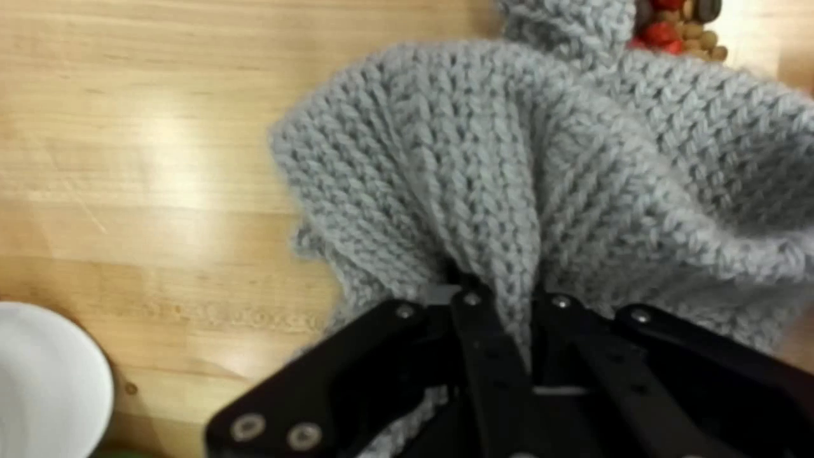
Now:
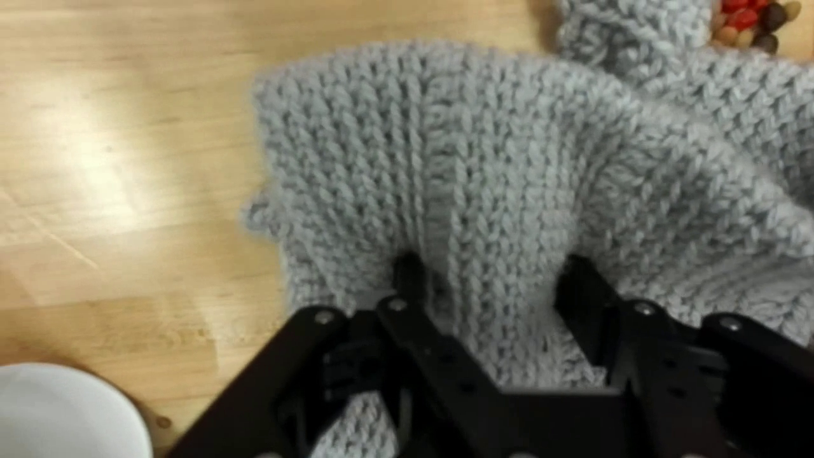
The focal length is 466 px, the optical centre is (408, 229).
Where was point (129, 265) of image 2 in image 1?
[131, 236]
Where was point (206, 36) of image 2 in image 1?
[227, 53]
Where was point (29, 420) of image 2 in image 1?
[18, 356]
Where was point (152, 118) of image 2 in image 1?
[174, 113]
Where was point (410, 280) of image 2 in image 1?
moved
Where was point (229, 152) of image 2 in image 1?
[229, 152]
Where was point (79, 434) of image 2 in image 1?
[56, 380]
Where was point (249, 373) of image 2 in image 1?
on the gripper
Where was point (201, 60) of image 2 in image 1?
[220, 71]
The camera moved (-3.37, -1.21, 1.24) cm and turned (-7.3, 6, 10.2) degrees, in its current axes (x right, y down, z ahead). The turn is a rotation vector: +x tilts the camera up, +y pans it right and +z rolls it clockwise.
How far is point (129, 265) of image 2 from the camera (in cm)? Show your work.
Same point in image 1: (131, 236)
Lens distortion: small
With the camera's turn undone = (131, 236) rotated by (7.3, -6, -10.2) degrees = (61, 232)
Disparity in x = 61 − 129 = -68 px
Pixels from centre = 61 − 408 = -347 px
Depth = (focal length × move right − pixels from centre × move ahead) / disparity = (466 × (-3.37) − (-347) × 1.24) / (-68) = (-1570.42 − (-430.28)) / (-68) = -1140.14 / (-68) = 16.8 cm
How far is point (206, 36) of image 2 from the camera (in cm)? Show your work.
Same point in image 1: (227, 53)
Lens distortion: small
With the camera's turn undone = (227, 53) rotated by (7.3, -6, -10.2) degrees = (118, 14)
Disparity in x = 118 − 206 = -88 px
Pixels from centre = 118 − 408 = -290 px
Depth = (focal length × move right − pixels from centre × move ahead) / disparity = (466 × (-3.37) − (-290) × 1.24) / (-88) = (-1570.42 − (-359.6)) / (-88) = -1210.82 / (-88) = 13.8 cm
